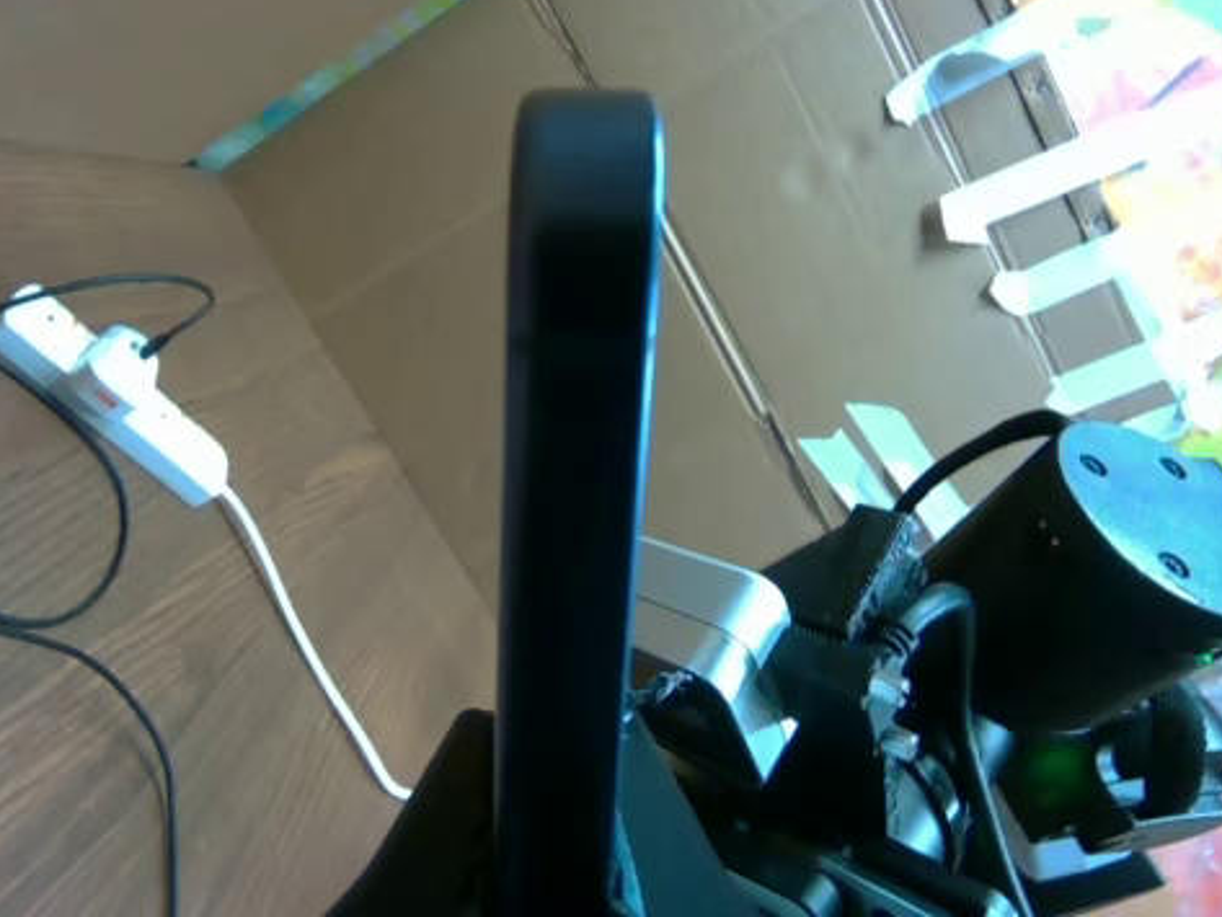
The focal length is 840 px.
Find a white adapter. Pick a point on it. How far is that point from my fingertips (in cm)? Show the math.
Where the fingertips would meet: pixel (505, 750), depth ≈ 9.5 cm
White adapter: pixel (89, 365), depth ≈ 58.2 cm
Ahead = object depth - fingertip depth = 58.2 - 9.5 = 48.7 cm
Right of the fingertips ≈ -29.5 cm
Down from the fingertips ≈ -9.5 cm
Total distance = sqrt(ahead^2 + right^2 + down^2) = sqrt(48.7^2 + (-29.5)^2 + (-9.5)^2) = 57.7 cm
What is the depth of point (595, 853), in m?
0.066
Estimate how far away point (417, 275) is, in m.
1.036
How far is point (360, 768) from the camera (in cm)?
70.7
